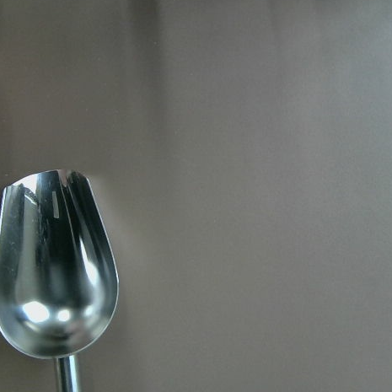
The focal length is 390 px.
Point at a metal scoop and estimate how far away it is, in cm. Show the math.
Location: (56, 267)
Opposite edges: (49, 358), (64, 170)
Span in pixels = √((64 − 49)² + (358 − 170)²) = 189 px
True span ≈ 14.7 cm
Depth = focal length × true span / span in pixels = 390 × 14.7 / 189 = 30.3 cm
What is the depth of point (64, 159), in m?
0.335
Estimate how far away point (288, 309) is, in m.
0.341
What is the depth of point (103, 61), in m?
0.336
